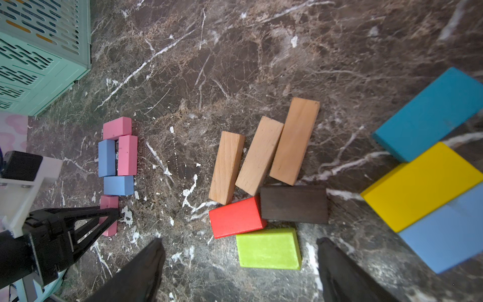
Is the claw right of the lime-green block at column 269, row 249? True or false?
False.
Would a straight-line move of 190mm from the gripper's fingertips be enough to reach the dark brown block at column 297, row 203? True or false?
True.
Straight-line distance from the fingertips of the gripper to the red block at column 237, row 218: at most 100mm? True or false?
True.
